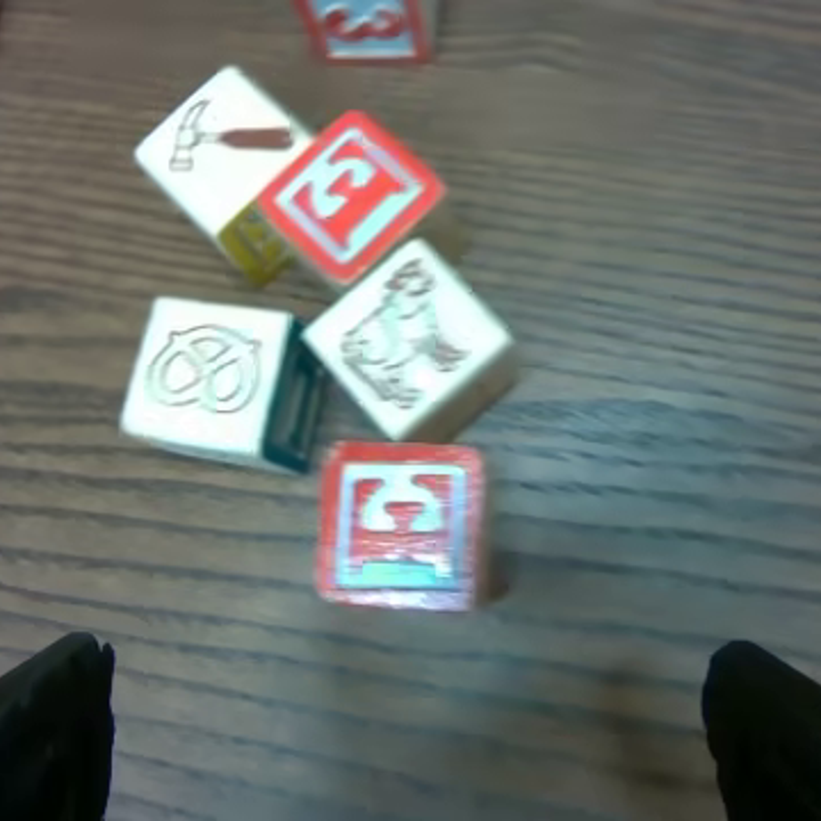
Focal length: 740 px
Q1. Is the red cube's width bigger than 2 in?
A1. nope

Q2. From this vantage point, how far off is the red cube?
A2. Roughly 5.3 in.

